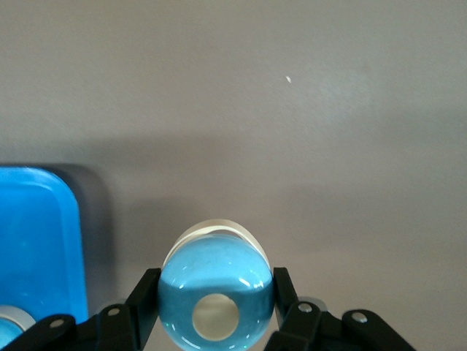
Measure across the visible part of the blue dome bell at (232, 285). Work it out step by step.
True size ≈ 5.5 cm
Edges: (158, 285), (273, 285)
Size in the image = 273 - 158 = 115 px
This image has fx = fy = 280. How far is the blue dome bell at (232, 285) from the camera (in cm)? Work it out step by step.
Distance from the camera = focal length × true size / size in the image = 280 × 5.5 / 115 = 13.4 cm
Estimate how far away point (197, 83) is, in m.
0.25
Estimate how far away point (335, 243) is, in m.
0.28
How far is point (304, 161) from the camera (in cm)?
26.7
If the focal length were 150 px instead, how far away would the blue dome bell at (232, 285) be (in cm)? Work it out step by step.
Distance from the camera = focal length × true size / size in the image = 150 × 5.5 / 115 = 7.2 cm
